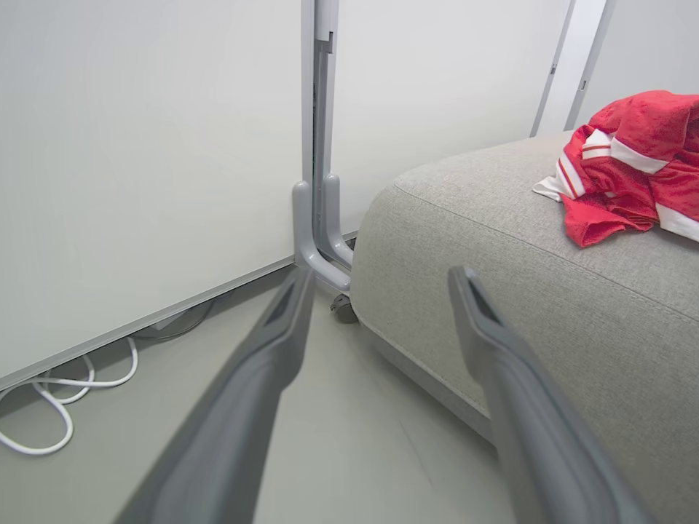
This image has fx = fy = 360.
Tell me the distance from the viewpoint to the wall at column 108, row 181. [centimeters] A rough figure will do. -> About 49 cm
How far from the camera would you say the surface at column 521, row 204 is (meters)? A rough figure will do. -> About 0.38 m
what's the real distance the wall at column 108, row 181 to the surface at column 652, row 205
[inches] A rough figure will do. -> About 25 in
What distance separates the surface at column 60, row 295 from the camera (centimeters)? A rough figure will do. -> About 51 cm
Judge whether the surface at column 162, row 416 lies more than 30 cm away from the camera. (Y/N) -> Y
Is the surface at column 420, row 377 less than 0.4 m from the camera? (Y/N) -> N
